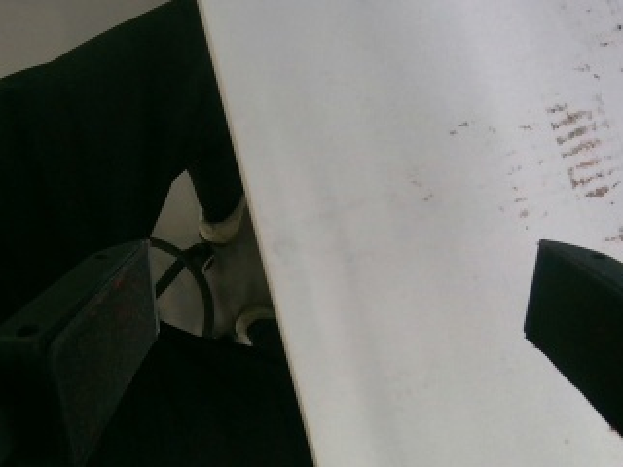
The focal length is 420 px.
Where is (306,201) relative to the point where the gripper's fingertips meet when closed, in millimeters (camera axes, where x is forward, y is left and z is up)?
(188, 10, 29)

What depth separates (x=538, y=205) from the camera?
11.76 inches

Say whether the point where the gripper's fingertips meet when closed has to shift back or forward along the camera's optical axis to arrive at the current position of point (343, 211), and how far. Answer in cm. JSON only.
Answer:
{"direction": "forward", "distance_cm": 18.7}

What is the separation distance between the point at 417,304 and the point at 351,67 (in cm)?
17.8

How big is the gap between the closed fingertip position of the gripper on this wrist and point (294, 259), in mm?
185

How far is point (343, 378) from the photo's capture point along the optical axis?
0.29m

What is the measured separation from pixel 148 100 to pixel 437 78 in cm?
27.4

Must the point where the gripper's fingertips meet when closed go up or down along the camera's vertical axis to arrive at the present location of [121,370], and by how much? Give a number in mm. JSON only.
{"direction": "down", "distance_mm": 20}

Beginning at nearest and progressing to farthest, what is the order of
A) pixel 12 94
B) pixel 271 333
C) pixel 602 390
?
1. pixel 602 390
2. pixel 12 94
3. pixel 271 333

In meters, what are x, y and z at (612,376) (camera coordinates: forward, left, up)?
(0.076, -0.053, -0.025)

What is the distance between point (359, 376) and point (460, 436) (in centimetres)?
7.7

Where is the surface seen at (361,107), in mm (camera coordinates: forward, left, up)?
(308, -36, 91)

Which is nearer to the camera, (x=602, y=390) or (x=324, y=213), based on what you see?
(x=602, y=390)

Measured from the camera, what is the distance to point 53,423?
6.0 centimetres

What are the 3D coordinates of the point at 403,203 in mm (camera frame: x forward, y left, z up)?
(300, -65, 21)

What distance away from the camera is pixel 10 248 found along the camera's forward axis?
0.37 metres

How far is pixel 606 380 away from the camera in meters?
0.08

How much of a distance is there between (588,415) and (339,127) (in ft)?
0.85

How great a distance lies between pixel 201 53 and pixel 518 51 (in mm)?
292

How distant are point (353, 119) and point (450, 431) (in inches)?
8.84

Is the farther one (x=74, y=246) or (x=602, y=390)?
(x=74, y=246)

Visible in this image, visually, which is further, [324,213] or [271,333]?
[271,333]

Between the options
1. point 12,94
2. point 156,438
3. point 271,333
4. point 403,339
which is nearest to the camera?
point 403,339

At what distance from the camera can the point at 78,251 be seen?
398mm

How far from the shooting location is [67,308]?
66 millimetres

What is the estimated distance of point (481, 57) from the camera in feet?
1.02

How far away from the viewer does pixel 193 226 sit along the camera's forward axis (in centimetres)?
96.7
